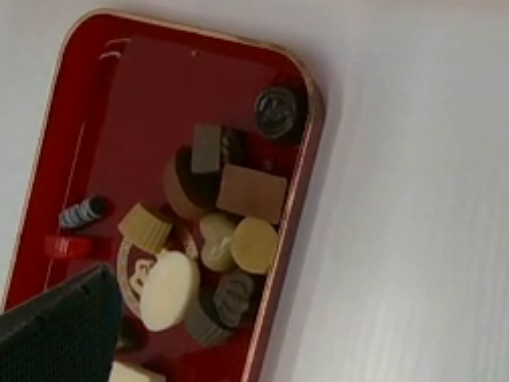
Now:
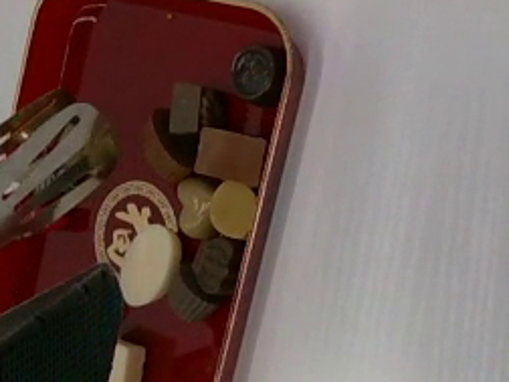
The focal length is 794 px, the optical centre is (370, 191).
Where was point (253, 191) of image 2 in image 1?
[274, 227]
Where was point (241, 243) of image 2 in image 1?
[261, 278]
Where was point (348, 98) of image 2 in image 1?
[367, 138]
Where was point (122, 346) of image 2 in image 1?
[141, 371]
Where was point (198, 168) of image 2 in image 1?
[220, 204]
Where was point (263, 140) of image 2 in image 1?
[284, 178]
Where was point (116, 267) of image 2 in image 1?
[136, 295]
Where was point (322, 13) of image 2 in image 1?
[342, 55]
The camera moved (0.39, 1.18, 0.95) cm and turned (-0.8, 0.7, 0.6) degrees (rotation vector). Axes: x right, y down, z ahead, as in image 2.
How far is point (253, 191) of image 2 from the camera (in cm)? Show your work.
In image 1: (274, 227)
Lens distortion: small
Without the rotation = (274, 227) rotated by (0.8, -0.7, -0.6) degrees = (265, 217)
Shift in y = 217 − 191 = 26 px
Pixels from centre = 217 − 191 = 26 px
Depth = (focal length × move down − pixels from centre × move ahead) ÷ shift = (794 × 1.18 − 26 × 0.95) ÷ 26 = (936.92 − 24.7) ÷ 26 = 912.22 ÷ 26 = 35.1 cm
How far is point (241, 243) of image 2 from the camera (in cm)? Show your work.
In image 1: (261, 278)
Lens distortion: small
Without the rotation = (261, 278) rotated by (0.8, -0.7, -0.6) degrees = (252, 268)
Shift in y = 268 − 243 = 25 px
Pixels from centre = 268 − 191 = 77 px
Depth = (focal length × move down − pixels from centre × move ahead) ÷ shift = (794 × 1.18 − 77 × 0.95) ÷ 25 = (936.92 − 73.15) ÷ 25 = 863.77 ÷ 25 = 34.6 cm
